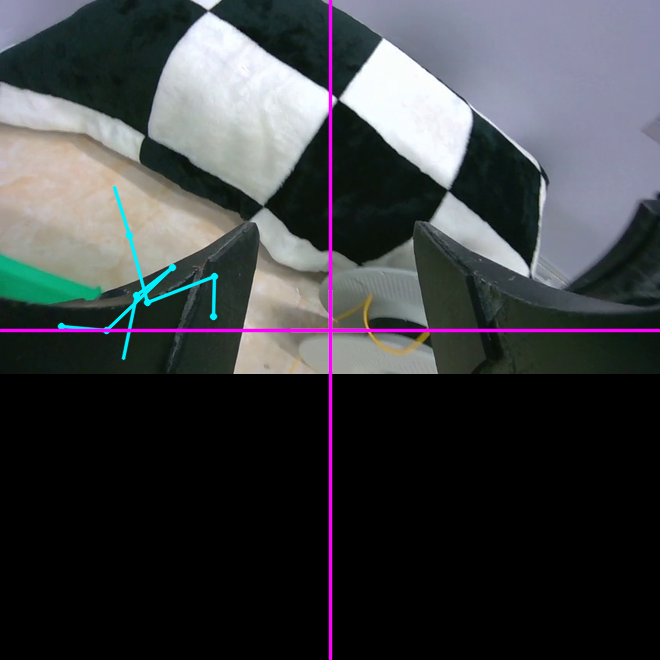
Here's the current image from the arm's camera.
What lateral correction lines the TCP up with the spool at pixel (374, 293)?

Right 3.7 centimeters.

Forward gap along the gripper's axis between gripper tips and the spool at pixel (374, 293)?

4.9 centimeters.

